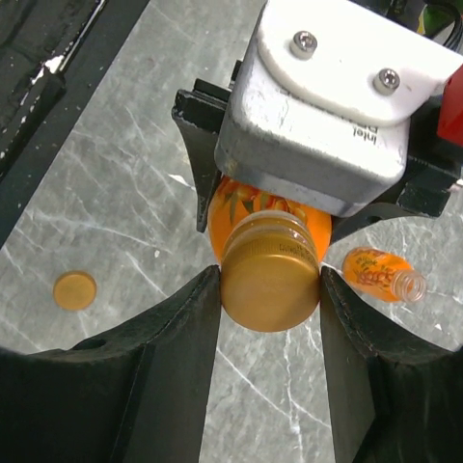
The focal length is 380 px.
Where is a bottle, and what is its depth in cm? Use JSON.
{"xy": [375, 272], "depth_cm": 48.0}
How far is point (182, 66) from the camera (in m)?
0.41
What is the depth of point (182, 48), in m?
0.41
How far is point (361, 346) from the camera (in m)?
0.07
